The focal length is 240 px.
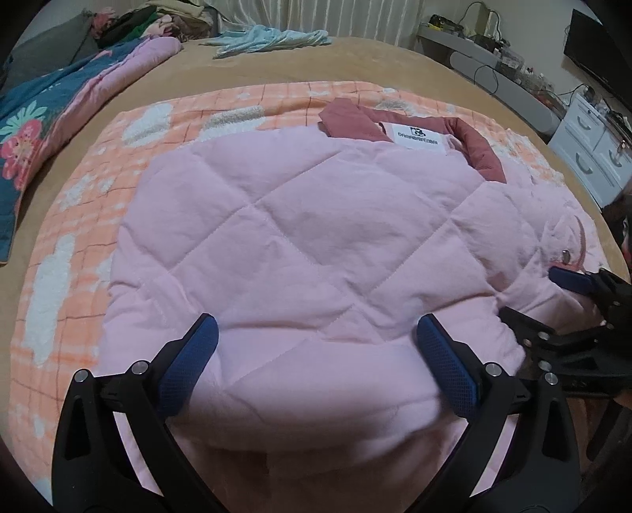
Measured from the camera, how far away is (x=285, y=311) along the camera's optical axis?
102 mm

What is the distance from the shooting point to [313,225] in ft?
0.381

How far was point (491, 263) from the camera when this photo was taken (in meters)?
0.118

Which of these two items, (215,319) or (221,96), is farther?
(221,96)

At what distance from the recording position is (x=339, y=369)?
88mm

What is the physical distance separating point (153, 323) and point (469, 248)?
0.561ft

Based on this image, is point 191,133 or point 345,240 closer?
point 345,240

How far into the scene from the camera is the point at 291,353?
93 mm

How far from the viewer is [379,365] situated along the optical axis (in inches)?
3.56

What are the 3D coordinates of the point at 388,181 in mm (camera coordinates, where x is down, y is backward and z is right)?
(-39, -129, 41)

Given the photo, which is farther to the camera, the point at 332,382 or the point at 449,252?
the point at 449,252

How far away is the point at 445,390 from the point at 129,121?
518 millimetres

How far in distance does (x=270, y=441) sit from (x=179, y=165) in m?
0.159

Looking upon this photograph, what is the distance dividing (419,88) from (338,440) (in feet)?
2.133

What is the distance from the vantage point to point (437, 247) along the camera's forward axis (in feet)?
0.386

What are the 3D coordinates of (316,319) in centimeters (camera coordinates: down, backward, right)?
(2.9, -10.2, 0.0)

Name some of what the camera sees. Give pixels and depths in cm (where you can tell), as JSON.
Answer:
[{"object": "flowered quilt", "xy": [23, 130]}, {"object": "pale blue garment", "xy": [268, 35]}, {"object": "tan bed", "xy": [355, 59], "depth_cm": 56.5}, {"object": "orange checked blanket", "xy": [79, 245]}]

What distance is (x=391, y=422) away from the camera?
7.6 centimetres
